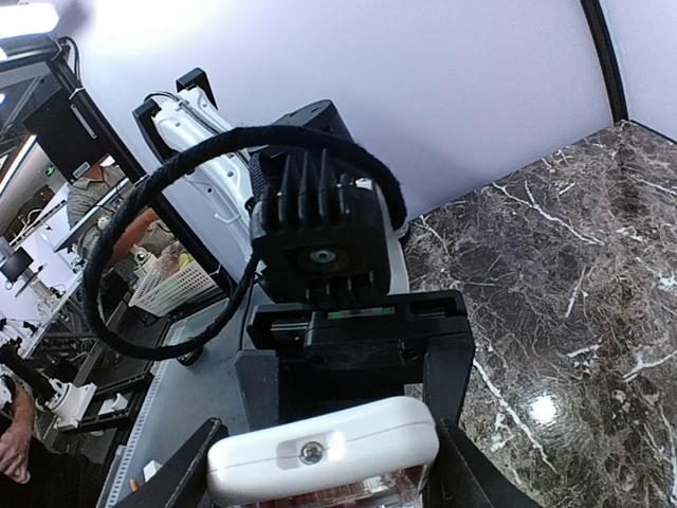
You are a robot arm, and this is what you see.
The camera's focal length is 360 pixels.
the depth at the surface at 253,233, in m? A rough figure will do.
0.10 meters.
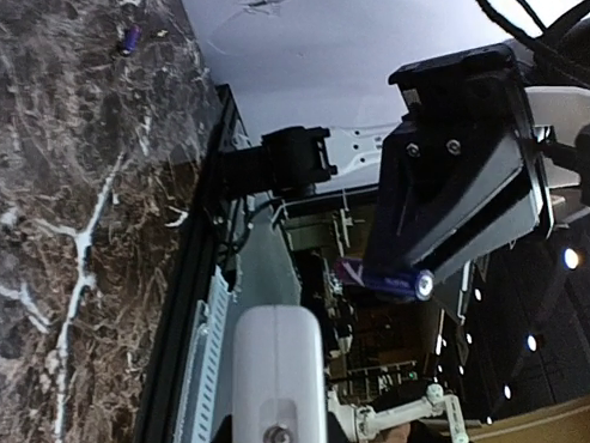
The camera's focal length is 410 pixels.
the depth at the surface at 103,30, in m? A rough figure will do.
0.30 meters.
